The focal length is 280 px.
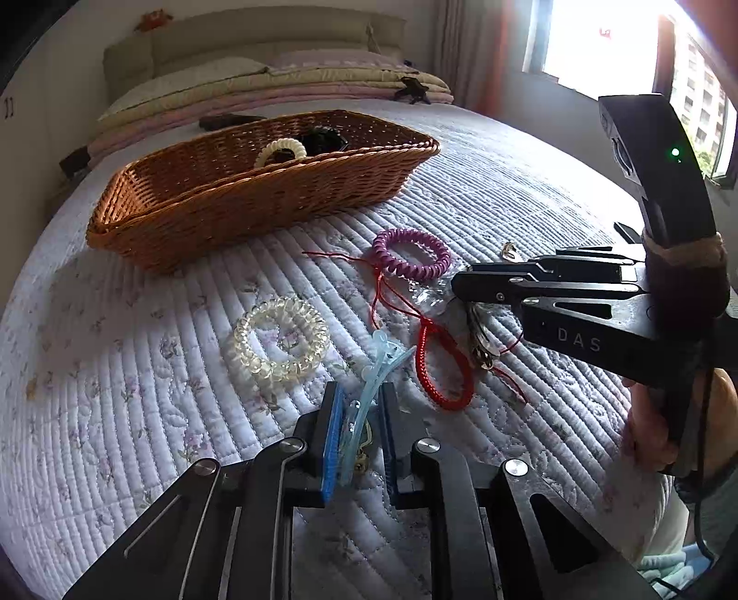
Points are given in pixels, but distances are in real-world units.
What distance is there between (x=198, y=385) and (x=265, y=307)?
0.058 metres

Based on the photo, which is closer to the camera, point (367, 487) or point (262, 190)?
point (367, 487)

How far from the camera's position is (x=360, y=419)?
11.2 centimetres

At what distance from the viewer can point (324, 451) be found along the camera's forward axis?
0.075m

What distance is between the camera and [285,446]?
76 mm

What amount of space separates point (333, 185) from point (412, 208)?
0.087 meters

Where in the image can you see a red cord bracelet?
[442, 364]

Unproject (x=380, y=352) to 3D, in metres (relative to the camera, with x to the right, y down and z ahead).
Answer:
(0.009, 0.018, 0.143)

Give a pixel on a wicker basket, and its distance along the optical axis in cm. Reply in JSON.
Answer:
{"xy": [258, 203], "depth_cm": 16.6}

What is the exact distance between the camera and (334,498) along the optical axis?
97 mm

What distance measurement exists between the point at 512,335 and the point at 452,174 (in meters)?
0.258

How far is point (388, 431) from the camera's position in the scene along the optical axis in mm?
88

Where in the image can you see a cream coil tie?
(281, 150)

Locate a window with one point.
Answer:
(599,41)

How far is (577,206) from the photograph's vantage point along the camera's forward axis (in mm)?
348

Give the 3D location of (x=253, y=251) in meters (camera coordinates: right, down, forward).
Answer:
(-0.079, -0.046, 0.191)

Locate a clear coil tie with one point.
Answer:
[281,341]

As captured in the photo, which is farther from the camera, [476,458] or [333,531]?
[476,458]

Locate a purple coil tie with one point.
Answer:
[412,254]

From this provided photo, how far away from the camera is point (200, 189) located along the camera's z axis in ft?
0.426

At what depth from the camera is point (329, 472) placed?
72 mm

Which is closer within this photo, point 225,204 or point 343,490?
point 343,490
